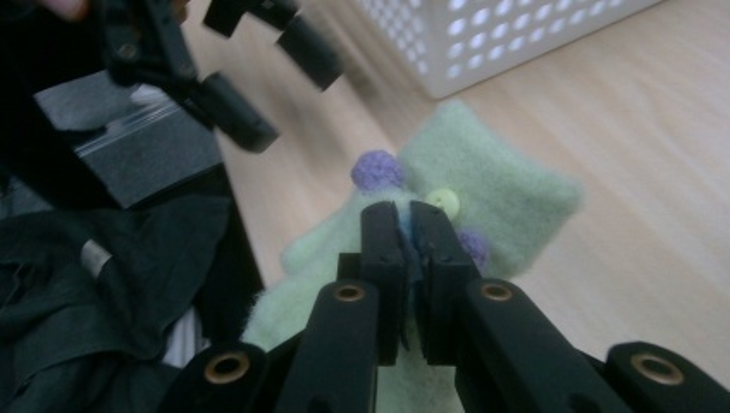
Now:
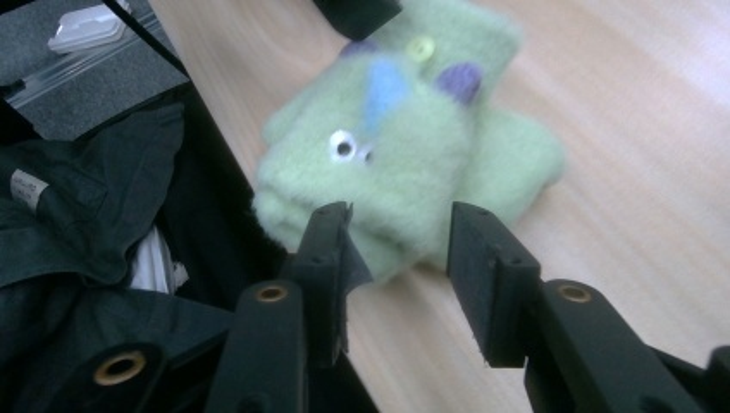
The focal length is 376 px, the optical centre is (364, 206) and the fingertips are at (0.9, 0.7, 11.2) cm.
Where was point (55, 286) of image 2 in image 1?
[102, 359]
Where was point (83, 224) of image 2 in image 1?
[133, 295]
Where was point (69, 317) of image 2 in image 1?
[109, 386]
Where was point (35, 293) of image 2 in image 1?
[85, 368]
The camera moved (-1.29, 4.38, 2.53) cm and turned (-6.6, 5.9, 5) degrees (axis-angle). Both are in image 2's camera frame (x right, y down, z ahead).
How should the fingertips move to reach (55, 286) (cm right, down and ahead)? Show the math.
Match in image 1: (102, 359)
Lens distortion: small
Without the rotation = (102, 359) rotated by (6.6, -5.9, -5) degrees = (67, 345)
Shift in y = 345 - 286 = 59 px
Pixels from centre = 345 - 206 = 139 px
Depth = (focal length * move down - pixels from centre * move ahead) / shift = (376 * 4.38 - 139 * 2.53) / 59 = (1646.88 - 351.67) / 59 = 1295.21 / 59 = 22.0 cm
Right of the camera ~ -18.3 cm
Down from the camera ~ 4.8 cm
Offset = (right, down, depth) - fingertips = (-18.3, 4.8, 22.0) - (0.9, 0.7, 11.2) = (-19.2, 4.1, 10.8) cm
Between the fingers? no
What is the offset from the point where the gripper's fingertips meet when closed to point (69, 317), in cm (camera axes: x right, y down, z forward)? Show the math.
Match in image 1: (109, 386)
Lens distortion: small
Without the rotation = (109, 386) rotated by (6.6, -5.9, -5) degrees = (80, 370)
Shift in y = 370 - 317 = 53 px
Pixels from centre = 370 - 206 = 164 px
Depth = (focal length * move down - pixels from centre * move ahead) / shift = (376 * 4.38 - 164 * 2.53) / 53 = (1646.88 - 414.92) / 53 = 1231.96 / 53 = 23.2 cm
Right of the camera ~ -18.4 cm
Down from the camera ~ 6.9 cm
Offset = (right, down, depth) - fingertips = (-18.4, 6.9, 23.2) - (0.9, 0.7, 11.2) = (-19.3, 6.2, 12.0) cm
Between the fingers? no
